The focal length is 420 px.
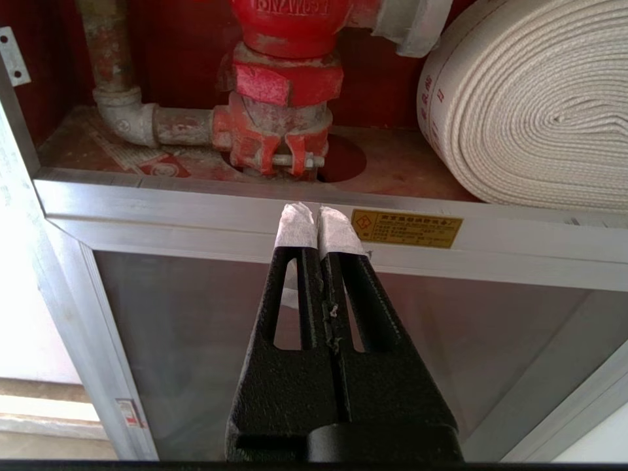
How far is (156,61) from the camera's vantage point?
42.6cm

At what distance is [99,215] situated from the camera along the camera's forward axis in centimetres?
35.8

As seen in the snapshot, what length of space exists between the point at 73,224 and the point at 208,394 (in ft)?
1.027

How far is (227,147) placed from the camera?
0.395 metres

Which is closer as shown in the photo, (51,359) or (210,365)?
(210,365)

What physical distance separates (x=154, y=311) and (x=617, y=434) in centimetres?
60.8

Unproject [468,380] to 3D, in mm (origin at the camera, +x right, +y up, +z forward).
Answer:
(189, -179, 538)

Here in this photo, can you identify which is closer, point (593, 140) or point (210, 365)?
point (593, 140)

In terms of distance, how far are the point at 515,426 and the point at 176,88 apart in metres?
0.638

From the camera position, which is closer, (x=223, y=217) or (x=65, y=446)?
(x=223, y=217)

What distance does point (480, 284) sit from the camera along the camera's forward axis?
1.378 ft

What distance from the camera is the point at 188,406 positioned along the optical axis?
59.1 centimetres

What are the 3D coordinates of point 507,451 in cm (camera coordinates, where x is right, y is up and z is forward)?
(29.9, -33.6, 67.8)

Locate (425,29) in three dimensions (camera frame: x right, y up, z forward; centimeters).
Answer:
(7.9, 14.7, 30.7)

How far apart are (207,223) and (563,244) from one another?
31.0cm

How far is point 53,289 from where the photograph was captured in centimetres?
42.1

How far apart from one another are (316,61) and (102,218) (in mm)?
226

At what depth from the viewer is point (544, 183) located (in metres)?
0.382

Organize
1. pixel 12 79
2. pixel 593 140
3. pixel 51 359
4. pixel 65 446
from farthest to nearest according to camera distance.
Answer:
pixel 65 446 > pixel 51 359 > pixel 593 140 > pixel 12 79

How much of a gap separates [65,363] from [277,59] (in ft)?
2.984

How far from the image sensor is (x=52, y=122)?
1.245 ft

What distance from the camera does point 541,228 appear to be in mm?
371

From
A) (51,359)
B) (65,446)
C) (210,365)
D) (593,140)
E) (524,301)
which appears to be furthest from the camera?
(65,446)
